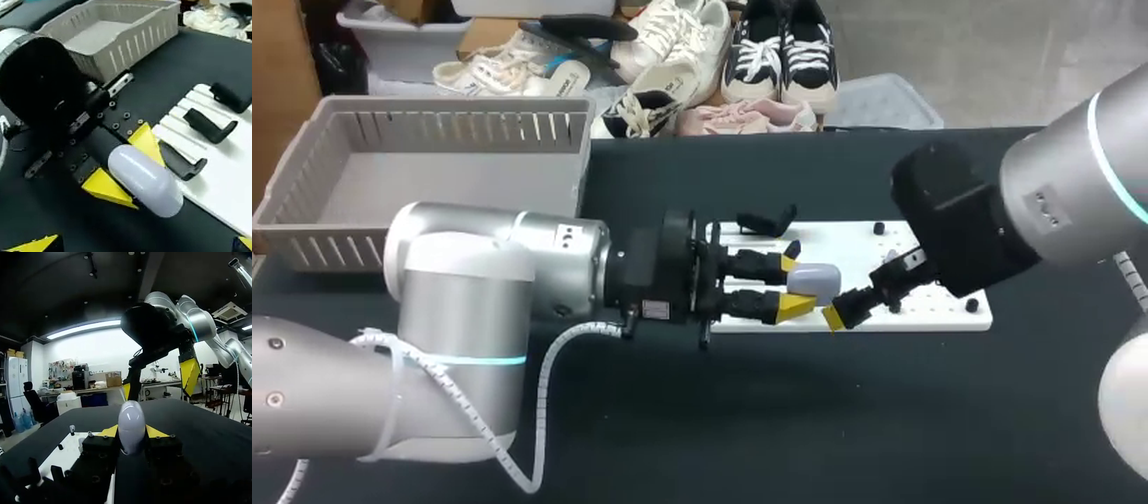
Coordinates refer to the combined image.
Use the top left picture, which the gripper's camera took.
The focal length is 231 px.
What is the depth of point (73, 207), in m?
0.279
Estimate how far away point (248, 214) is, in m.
0.217
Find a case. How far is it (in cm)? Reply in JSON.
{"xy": [144, 182], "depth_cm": 12.7}
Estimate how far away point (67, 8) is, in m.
1.027
